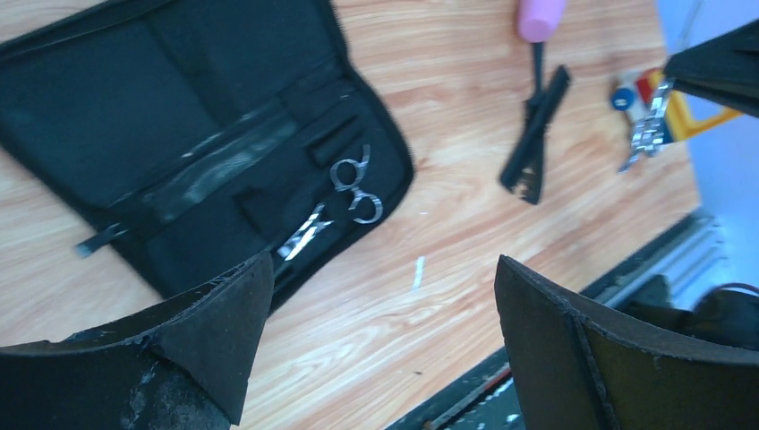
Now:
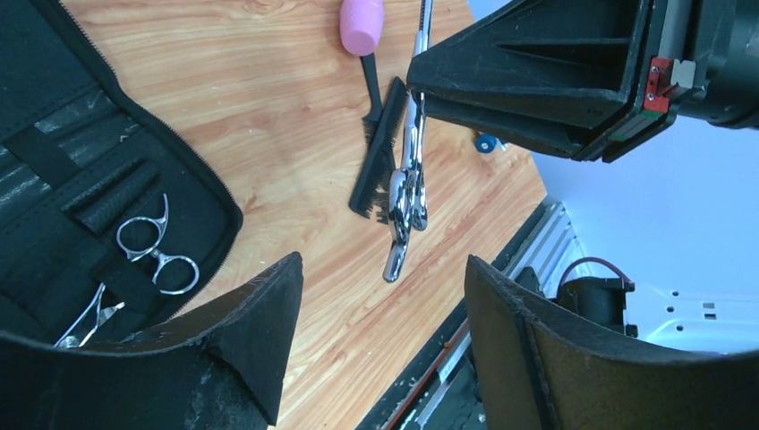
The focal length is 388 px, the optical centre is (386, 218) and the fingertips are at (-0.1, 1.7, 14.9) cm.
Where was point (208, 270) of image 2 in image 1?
[387, 211]
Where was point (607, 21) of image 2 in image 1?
out of view
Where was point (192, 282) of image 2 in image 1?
[375, 217]
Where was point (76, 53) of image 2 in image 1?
[327, 29]
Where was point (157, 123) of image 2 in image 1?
[366, 87]
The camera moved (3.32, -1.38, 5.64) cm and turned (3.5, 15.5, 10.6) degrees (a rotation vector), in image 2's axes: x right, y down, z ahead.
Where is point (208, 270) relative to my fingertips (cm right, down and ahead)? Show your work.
Match in image 1: (387, 211)
Lens distortion: small
Without the rotation = (387, 211) rotated by (-3.5, -15.5, -10.6) degrees = (281, 245)
Disparity in x = 281 - 208 = 73 px
Pixels from centre = 281 - 386 = -105 px
Depth = (focal length × move right - pixels from centre × move ahead) / disparity = (388 × 3.32 - (-105) × 5.64) / 73 = (1288.16 - (-592.2)) / 73 = 1880.36 / 73 = 25.8 cm
Right of the camera = (x - centre x) × depth / focal length = (208 - 386) × 25.8 / 388 = -11.8 cm
Down from the camera = (y - centre y) × depth / focal length = (270 - 218) × 25.8 / 388 = 3.5 cm
Offset = (right, down, depth) - fingertips = (-11.8, 3.5, 25.8) - (-0.1, 1.7, 14.9) = (-11.7, 1.8, 10.9) cm
Between the fingers? no
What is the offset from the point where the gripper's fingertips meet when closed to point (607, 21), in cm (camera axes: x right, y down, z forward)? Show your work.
Match in image 1: out of view, so can't triangulate
Depth by eye ≈ 14.6 cm
Right of the camera = (x - centre x) × depth / focal length = (607 - 386) × 14.6 / 388 = 8.3 cm
Down from the camera = (y - centre y) × depth / focal length = (21 - 218) × 14.6 / 388 = -7.4 cm
Offset = (right, down, depth) - fingertips = (8.3, -7.4, 14.6) - (-0.1, 1.7, 14.9) = (8.4, -9.1, -0.3) cm
Between the fingers? no
